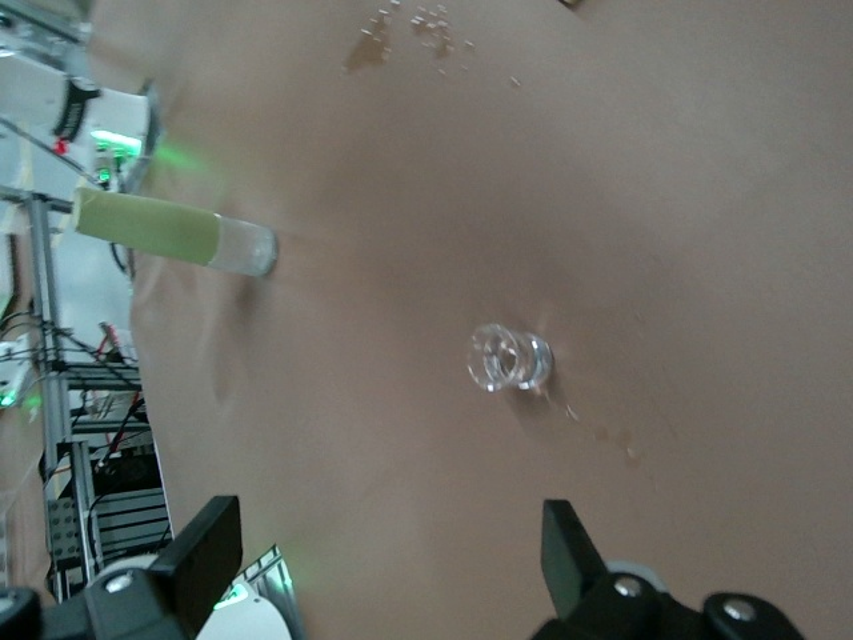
the green-sleeved bottle width (real): 2.6 inches.
the green-sleeved bottle distance from viewpoint: 24.0 inches.
